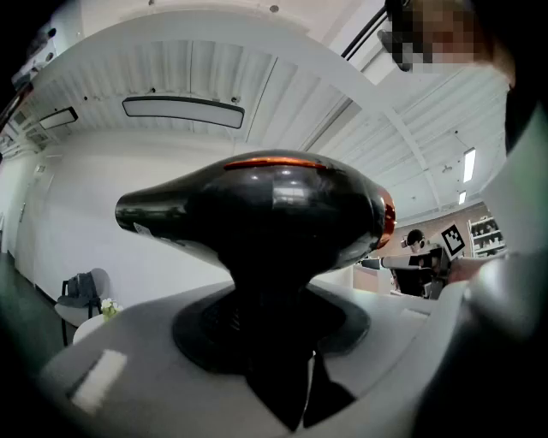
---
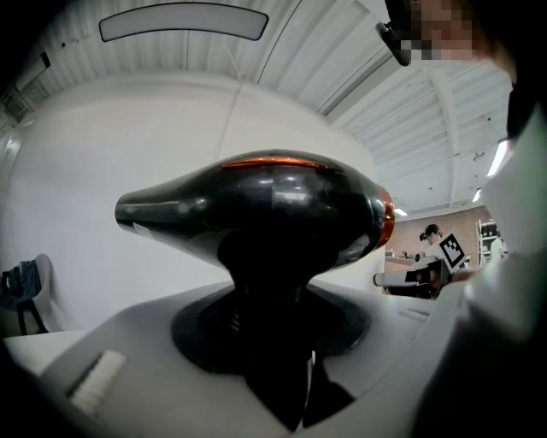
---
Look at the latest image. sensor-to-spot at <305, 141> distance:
3 feet
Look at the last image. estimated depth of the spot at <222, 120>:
2 feet
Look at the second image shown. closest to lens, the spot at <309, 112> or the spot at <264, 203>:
the spot at <264, 203>
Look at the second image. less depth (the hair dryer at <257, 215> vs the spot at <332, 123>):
the hair dryer at <257, 215>
